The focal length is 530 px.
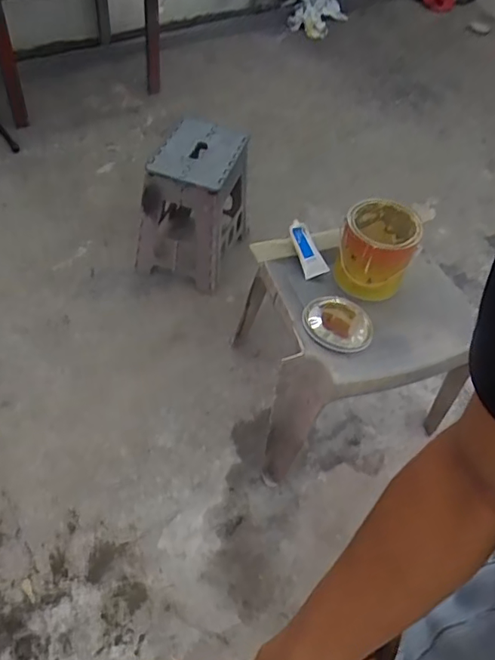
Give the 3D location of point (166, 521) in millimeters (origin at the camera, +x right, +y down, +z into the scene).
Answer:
(-195, 459, 1274)

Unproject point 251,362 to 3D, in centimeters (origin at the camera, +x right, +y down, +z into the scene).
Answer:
(1.3, 10.0, 165.1)

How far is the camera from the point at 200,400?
59.00 inches

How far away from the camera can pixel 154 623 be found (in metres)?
1.134

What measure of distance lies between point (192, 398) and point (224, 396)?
9.3 centimetres

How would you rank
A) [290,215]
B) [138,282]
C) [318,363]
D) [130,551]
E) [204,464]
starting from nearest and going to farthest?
[318,363], [130,551], [204,464], [138,282], [290,215]

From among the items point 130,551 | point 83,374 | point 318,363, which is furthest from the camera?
point 83,374

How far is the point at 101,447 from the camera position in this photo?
4.460ft

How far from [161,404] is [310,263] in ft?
1.900

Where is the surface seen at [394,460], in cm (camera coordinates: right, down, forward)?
(38.1, 33.8, 137.7)

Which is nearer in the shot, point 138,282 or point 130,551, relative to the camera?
point 130,551

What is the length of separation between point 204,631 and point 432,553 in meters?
0.880

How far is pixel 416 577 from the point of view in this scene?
16.30 inches

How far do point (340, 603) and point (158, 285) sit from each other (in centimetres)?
140.7

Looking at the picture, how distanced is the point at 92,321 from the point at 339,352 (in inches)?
33.38

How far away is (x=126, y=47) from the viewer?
2.580m

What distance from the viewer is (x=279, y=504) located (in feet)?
4.365

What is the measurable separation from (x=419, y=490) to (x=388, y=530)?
0.040m

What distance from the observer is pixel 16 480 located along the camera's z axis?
1.282 metres

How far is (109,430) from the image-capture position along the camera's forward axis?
1389 mm

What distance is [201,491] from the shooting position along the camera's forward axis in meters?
1.332

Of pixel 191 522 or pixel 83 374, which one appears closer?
pixel 191 522

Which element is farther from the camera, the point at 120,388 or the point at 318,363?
the point at 120,388
